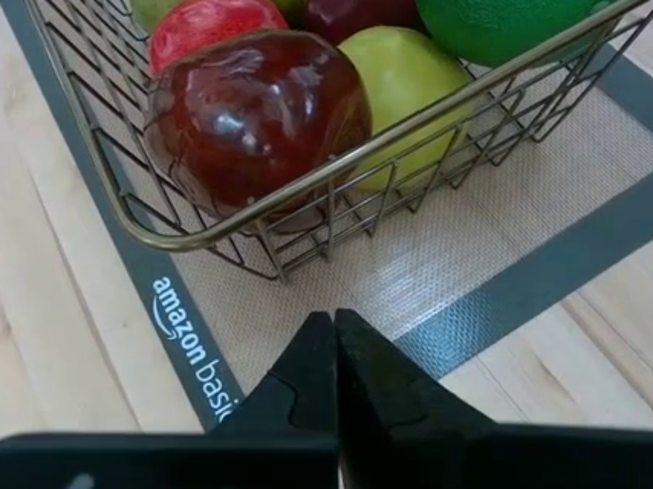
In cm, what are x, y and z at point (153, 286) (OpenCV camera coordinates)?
(-9.3, 2.3, 25.8)

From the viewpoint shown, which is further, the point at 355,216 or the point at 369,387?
the point at 355,216

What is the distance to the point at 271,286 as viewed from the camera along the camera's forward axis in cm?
25.3

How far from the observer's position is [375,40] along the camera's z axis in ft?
0.72

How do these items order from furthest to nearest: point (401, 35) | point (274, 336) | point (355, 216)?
point (355, 216), point (274, 336), point (401, 35)

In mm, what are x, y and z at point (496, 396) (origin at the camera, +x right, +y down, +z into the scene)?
(74, 67, 225)

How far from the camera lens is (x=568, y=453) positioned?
0.04 metres

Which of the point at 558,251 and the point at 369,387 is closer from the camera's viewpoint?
the point at 369,387

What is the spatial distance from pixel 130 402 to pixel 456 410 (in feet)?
0.69

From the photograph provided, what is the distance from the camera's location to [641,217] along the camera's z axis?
9.92 inches

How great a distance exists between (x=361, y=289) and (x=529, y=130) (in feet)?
0.37

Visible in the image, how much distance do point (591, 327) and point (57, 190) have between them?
0.30 metres

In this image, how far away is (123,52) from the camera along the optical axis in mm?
298

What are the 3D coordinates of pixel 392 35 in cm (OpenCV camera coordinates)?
(2.8, -9.0, 22.0)

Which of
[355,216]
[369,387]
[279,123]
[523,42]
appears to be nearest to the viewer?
[369,387]

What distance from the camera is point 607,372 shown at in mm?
225

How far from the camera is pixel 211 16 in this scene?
226 millimetres

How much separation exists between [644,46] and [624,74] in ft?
0.07

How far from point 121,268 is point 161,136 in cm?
11.8

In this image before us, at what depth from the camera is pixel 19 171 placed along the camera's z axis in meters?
0.30

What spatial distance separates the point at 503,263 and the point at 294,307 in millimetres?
104

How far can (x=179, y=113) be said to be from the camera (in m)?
0.17

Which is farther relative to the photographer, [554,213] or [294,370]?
[554,213]
